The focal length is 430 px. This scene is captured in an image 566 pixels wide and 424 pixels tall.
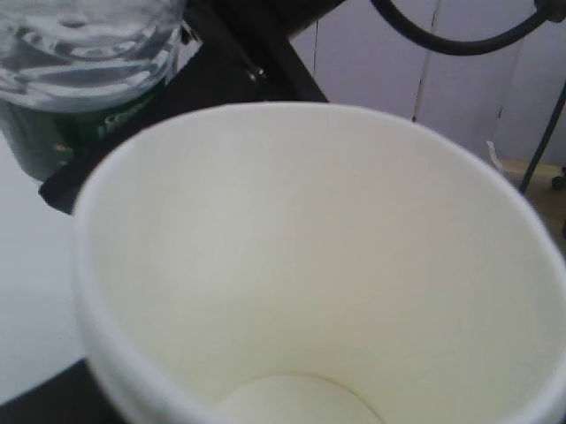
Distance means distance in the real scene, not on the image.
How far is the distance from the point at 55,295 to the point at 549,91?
2102 millimetres

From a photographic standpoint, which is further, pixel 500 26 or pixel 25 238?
pixel 500 26

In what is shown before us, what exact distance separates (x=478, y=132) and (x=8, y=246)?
6.539ft

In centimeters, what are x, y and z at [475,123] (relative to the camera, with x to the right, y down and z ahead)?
(85.1, -33.0, 194.0)

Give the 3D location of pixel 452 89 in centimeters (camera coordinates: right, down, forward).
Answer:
(70.6, -45.1, 182.7)

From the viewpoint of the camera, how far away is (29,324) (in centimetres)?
27.7

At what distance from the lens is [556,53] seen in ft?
5.815

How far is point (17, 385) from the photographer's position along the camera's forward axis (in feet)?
0.791

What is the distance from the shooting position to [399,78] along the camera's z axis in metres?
1.764

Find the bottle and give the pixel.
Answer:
[79, 62]

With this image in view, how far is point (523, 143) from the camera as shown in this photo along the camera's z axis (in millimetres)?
2032

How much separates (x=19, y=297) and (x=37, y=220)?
3.63 inches

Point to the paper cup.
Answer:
[309, 265]

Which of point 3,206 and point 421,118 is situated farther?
point 421,118

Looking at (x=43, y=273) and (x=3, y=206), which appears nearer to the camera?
(x=43, y=273)

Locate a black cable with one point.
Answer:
(462, 47)

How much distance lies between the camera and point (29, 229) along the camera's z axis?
1.178 ft

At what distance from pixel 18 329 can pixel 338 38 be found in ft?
5.196

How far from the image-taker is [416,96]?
1824mm

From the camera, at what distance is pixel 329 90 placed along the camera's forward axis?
1.773 meters
